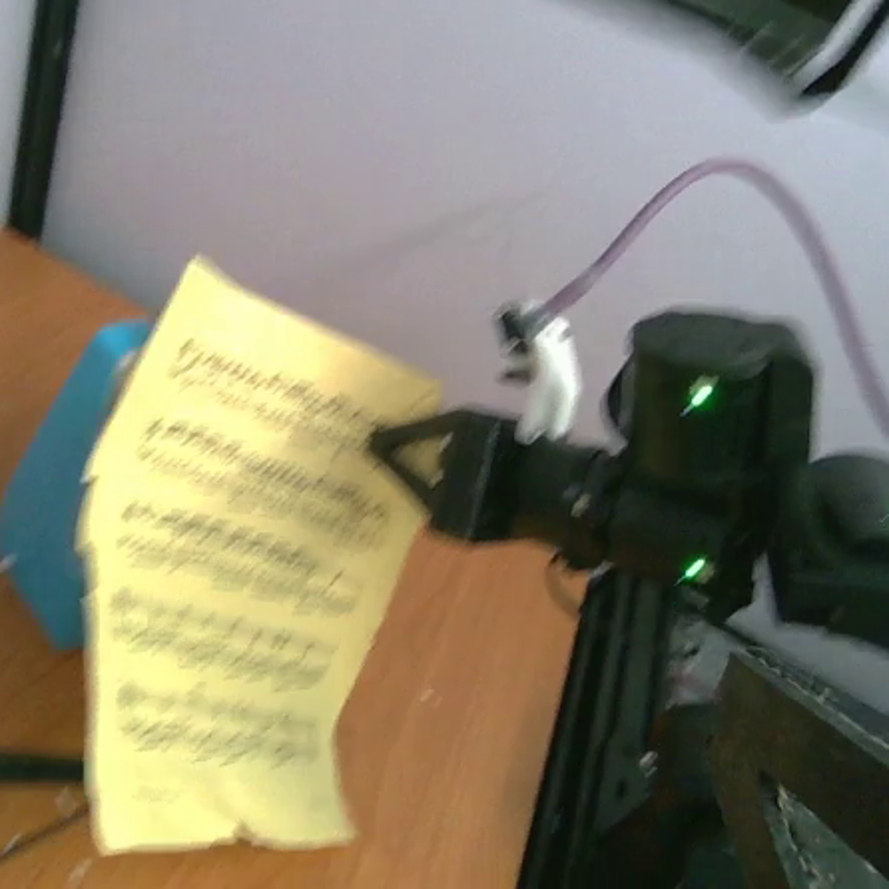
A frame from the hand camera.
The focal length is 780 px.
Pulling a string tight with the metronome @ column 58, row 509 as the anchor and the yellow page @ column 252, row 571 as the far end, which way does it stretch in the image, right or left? Right.
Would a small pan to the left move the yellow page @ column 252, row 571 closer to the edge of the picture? No.
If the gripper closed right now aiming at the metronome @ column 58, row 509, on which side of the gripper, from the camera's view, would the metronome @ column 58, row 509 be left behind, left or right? Left.
